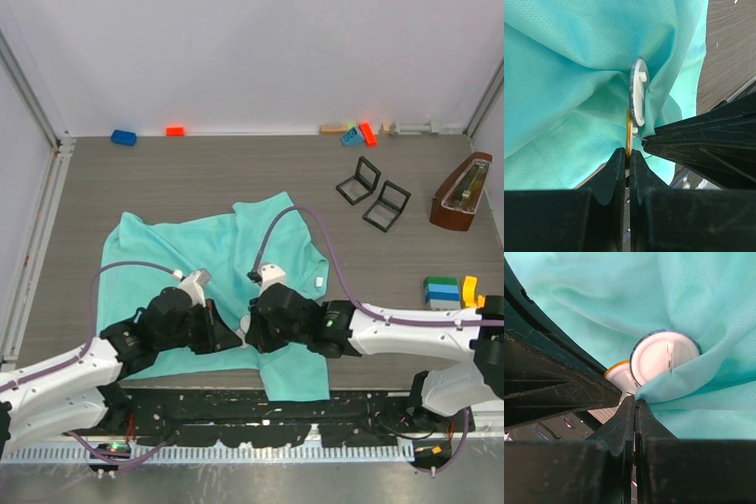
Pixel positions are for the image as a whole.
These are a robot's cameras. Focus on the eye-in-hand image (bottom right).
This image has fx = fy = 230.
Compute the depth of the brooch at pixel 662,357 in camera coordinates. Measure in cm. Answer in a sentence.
Measured from the camera, the brooch at pixel 662,357 is 13.5 cm away.

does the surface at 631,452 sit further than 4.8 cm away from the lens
yep

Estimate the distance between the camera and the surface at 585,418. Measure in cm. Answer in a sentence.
In camera coordinates, the surface at 585,418 has a depth of 25.7 cm.

